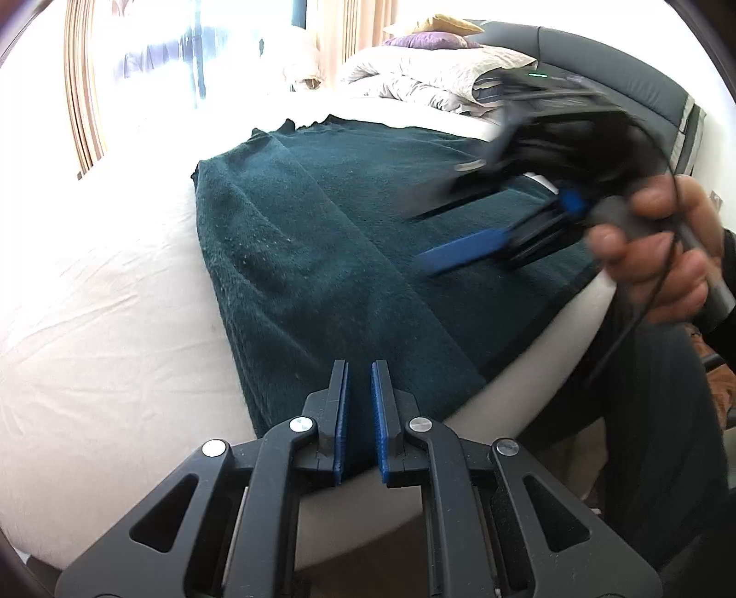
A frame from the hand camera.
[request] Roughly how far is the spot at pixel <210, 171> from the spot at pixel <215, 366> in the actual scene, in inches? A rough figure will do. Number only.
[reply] 10
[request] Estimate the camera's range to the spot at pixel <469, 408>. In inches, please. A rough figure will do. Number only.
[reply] 6
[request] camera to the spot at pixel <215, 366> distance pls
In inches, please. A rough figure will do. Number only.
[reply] 6
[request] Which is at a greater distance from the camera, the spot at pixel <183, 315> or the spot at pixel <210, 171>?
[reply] spot at pixel <210, 171>
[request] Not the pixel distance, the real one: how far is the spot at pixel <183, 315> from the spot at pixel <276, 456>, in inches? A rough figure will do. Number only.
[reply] 6
